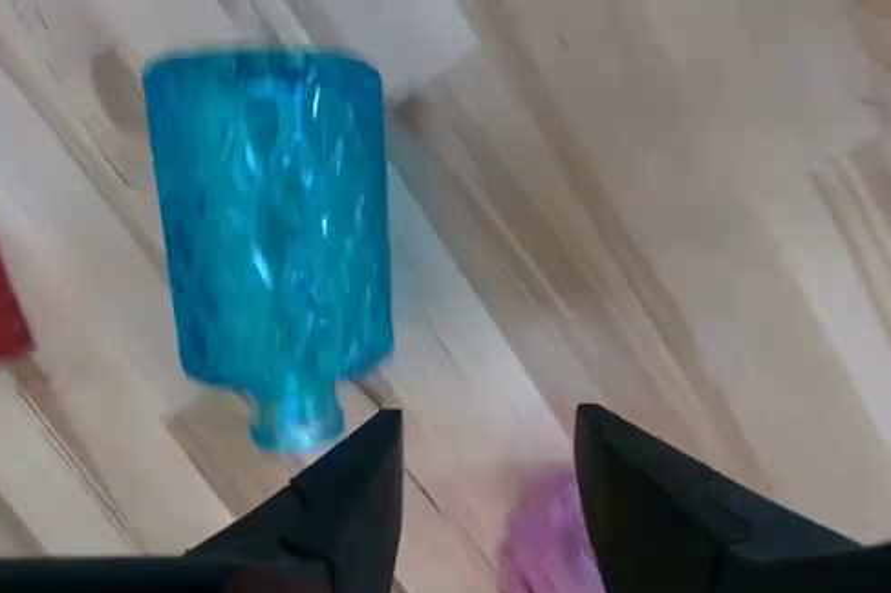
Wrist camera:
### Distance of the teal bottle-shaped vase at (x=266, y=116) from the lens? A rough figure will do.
14 cm

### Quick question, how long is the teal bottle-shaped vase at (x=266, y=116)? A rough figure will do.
10 cm

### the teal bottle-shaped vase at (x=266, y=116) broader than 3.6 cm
Yes

